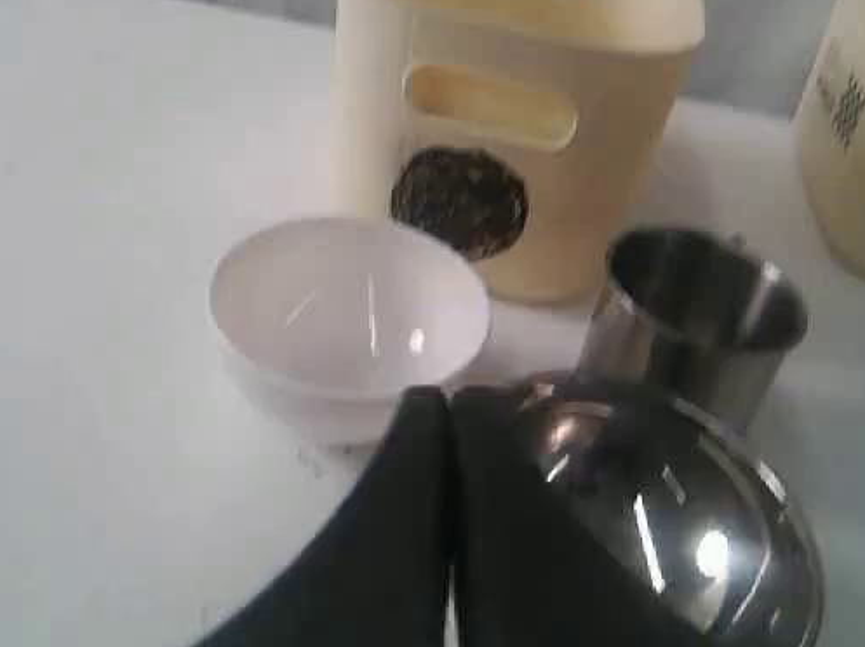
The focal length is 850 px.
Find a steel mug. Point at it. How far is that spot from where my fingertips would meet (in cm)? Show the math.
Where the fingertips would meet: at (449, 448), depth ≈ 12.0 cm
Steel mug: at (697, 319), depth ≈ 40.5 cm
Forward = object depth − fingertip depth = 40.5 − 12.0 = 28.5 cm
Right of the fingertips ≈ 12.1 cm
Down from the fingertips ≈ 1.5 cm
Straight-line distance = √(forward² + right² + down²) = √(28.5² + 12.1² + 1.5²) = 31.0 cm
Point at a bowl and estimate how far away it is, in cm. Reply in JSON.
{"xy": [338, 312], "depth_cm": 38.4}
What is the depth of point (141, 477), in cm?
31.7
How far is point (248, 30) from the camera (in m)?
0.690
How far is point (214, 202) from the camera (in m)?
0.480
